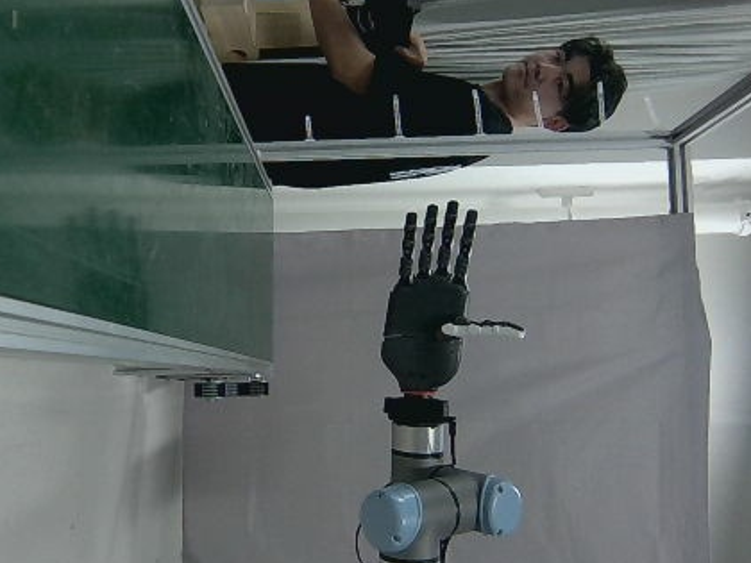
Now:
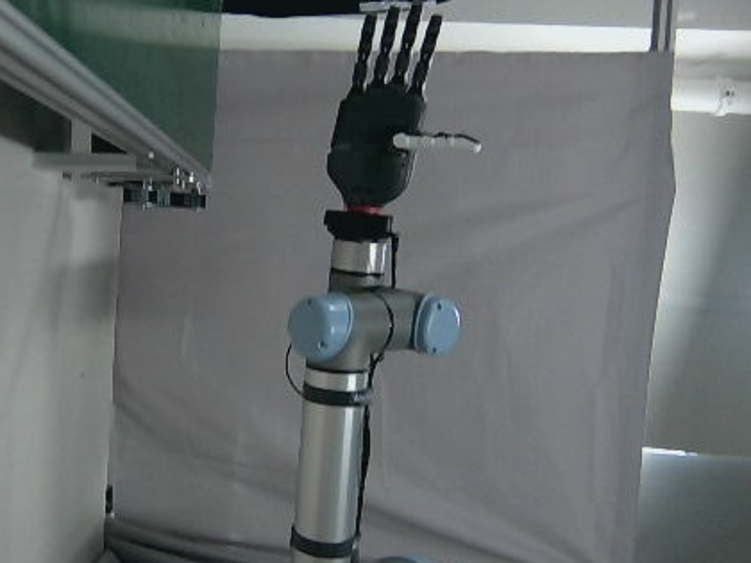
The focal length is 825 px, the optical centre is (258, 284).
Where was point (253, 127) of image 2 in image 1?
[302, 305]
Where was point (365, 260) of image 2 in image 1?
[425, 442]
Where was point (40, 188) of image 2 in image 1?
[120, 393]
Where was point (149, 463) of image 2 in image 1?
out of view
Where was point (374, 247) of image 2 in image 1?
[433, 430]
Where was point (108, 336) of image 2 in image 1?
[176, 514]
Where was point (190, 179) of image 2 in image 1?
[256, 375]
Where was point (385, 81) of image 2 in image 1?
[429, 273]
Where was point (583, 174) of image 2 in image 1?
[621, 333]
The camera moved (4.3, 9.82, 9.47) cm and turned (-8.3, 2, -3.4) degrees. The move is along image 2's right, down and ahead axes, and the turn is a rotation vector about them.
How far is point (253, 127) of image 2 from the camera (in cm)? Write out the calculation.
Match in image 1: (302, 305)
Lens distortion: small
Corrected for the turn = (302, 305) rotated by (8.3, -2, 3.4) degrees = (276, 187)
Disparity in y = 187 - 127 = 60 px
Pixels from centre = 187 - 284 = -97 px
Depth = (focal length × move down - pixels from centre × move ahead) / disparity = (825 × 9.82 - (-97) × 9.47) / 60 = (8101.5 - (-918.59)) / 60 = 9020.09 / 60 = 150.3 cm
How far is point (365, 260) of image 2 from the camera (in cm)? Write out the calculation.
Match in image 1: (425, 442)
Lens distortion: small
Corrected for the turn = (425, 442) rotated by (8.3, -2, 3.4) degrees = (387, 329)
Disparity in y = 329 - 260 = 69 px
Pixels from centre = 329 - 284 = 45 px
Depth = (focal length × move down - pixels from centre × move ahead) / disparity = (825 × 9.82 - 45 × 9.47) / 69 = (8101.5 - 426.15) / 69 = 7675.35 / 69 = 111.2 cm
